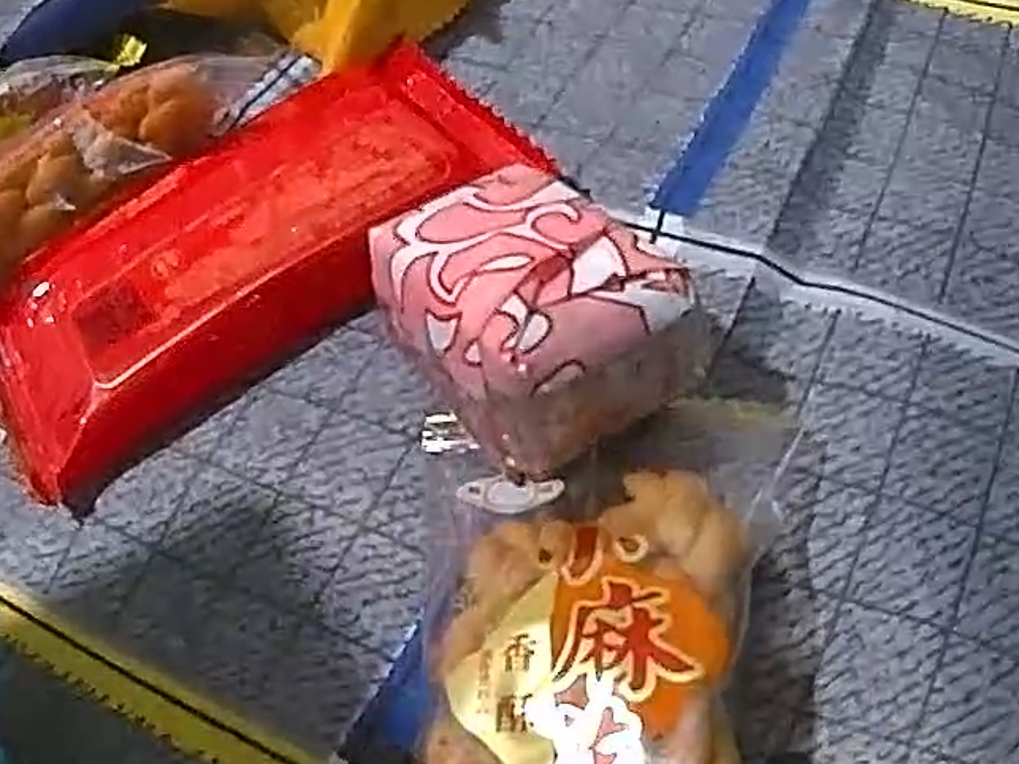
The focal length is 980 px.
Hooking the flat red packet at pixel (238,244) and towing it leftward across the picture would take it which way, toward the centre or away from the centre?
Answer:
away from the centre
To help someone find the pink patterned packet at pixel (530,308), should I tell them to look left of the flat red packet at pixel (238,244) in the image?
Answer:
no
